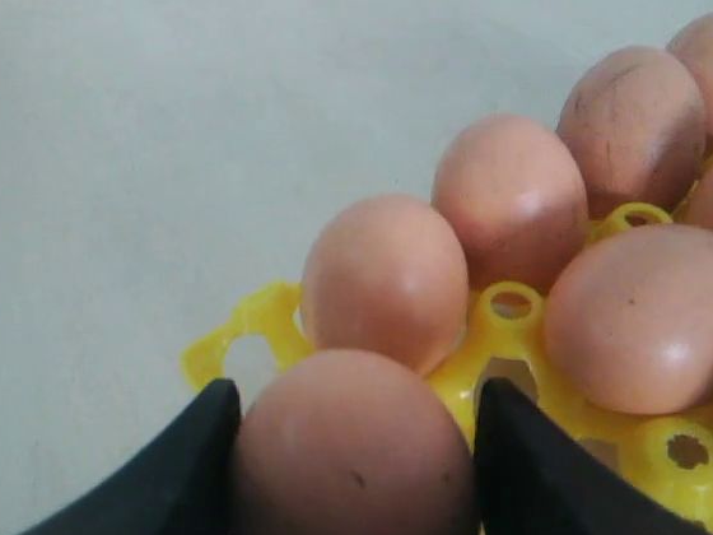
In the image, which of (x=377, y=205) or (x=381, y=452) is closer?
(x=381, y=452)

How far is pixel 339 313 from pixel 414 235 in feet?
0.087

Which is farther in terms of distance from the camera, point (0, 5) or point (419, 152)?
point (0, 5)

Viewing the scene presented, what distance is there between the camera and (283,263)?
24.2 cm

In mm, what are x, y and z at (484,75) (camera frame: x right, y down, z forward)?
(67, -100, 326)

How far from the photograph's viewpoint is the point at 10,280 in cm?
24.7

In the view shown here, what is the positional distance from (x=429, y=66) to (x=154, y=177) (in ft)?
0.510

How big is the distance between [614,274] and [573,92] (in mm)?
89

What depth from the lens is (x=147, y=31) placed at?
39.2 cm

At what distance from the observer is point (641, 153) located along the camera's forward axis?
181mm

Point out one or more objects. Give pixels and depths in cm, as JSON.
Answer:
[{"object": "brown egg", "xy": [353, 475], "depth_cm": 9.1}]

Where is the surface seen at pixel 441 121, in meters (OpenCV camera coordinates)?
(0.041, -0.070, 0.300)

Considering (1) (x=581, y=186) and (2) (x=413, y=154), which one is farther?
(2) (x=413, y=154)

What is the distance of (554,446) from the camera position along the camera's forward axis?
0.094 metres

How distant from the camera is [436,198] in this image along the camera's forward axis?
7.06 inches

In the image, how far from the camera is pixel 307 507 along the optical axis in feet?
0.299

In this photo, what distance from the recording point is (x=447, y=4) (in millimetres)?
386

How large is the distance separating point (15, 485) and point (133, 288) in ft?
0.254
